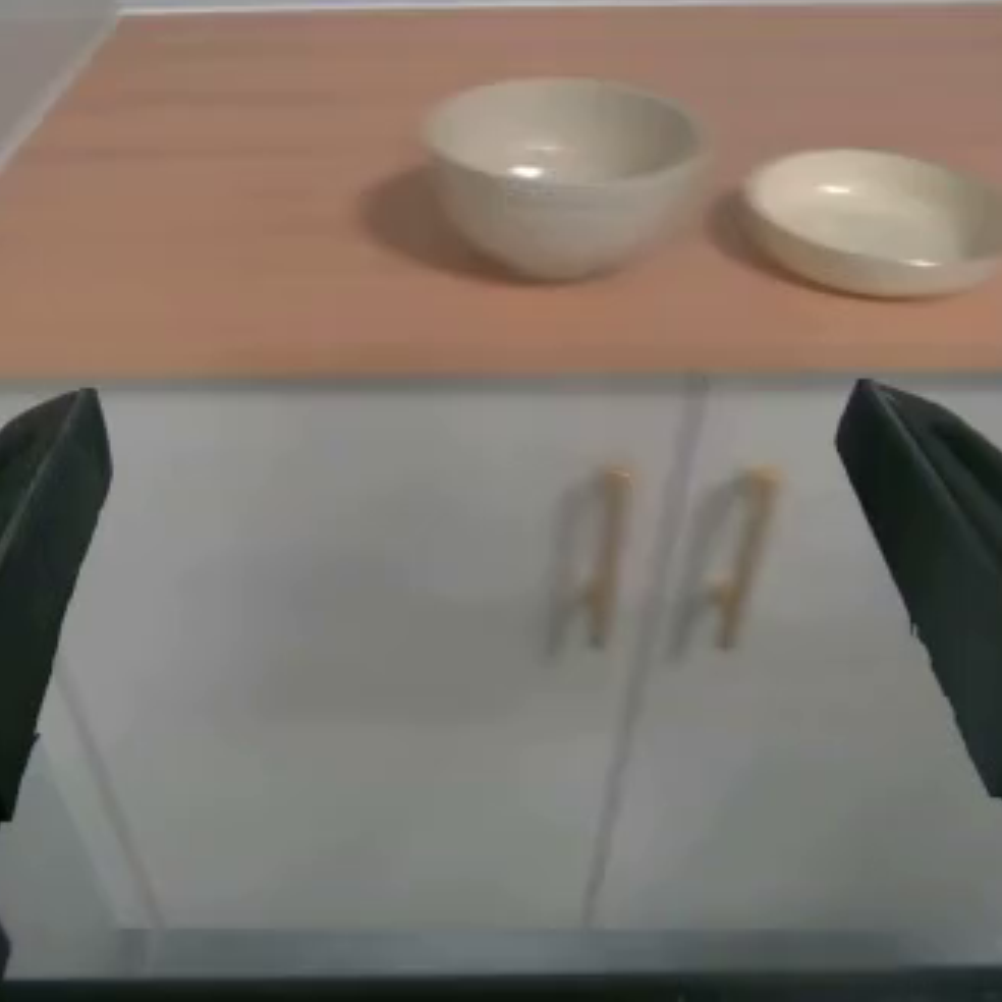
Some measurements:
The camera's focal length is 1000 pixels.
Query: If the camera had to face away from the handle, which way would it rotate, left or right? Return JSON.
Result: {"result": "left"}
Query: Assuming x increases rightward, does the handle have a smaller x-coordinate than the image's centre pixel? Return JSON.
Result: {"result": "no"}
